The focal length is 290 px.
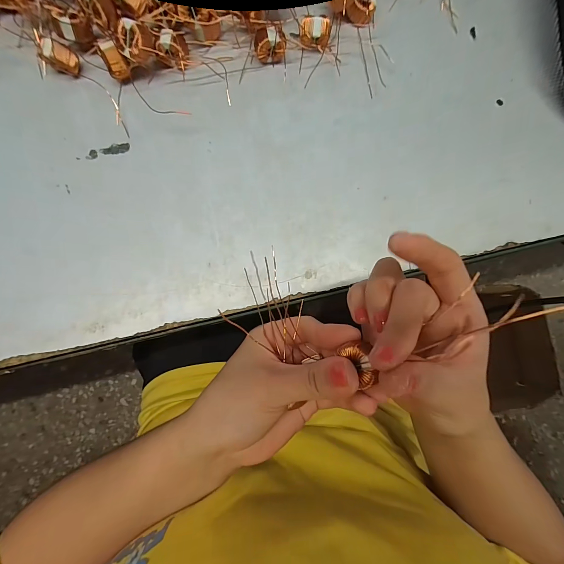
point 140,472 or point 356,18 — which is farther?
point 356,18

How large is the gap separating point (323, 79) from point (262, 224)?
14.0 cm

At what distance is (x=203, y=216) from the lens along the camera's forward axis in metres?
0.23

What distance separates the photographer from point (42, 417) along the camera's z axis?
2.765ft

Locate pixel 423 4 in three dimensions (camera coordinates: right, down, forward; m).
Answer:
(0.130, -0.255, 0.263)

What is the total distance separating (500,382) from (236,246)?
969 millimetres

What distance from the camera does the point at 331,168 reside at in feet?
0.78

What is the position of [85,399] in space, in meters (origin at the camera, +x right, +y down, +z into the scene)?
(-0.587, 0.351, 0.858)

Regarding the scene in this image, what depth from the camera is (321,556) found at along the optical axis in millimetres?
165

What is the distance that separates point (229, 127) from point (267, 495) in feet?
0.92

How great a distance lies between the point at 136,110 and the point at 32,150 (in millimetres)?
85

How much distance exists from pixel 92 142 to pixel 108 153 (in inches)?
0.58

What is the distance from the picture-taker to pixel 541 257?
99.2cm

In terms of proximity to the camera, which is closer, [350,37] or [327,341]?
[327,341]

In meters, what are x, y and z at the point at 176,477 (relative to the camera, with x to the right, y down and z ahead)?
(-0.064, 0.120, 0.175)

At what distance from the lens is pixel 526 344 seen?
2.338 feet

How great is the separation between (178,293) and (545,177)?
1.078 feet

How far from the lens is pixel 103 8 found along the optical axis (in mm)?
206

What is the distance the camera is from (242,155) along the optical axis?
237mm

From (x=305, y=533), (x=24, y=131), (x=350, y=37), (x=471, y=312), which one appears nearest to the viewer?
(x=471, y=312)

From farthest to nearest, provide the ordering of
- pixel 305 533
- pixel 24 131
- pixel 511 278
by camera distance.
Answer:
pixel 511 278 → pixel 24 131 → pixel 305 533

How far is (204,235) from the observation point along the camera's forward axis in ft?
0.74

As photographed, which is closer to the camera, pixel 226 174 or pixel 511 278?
pixel 226 174
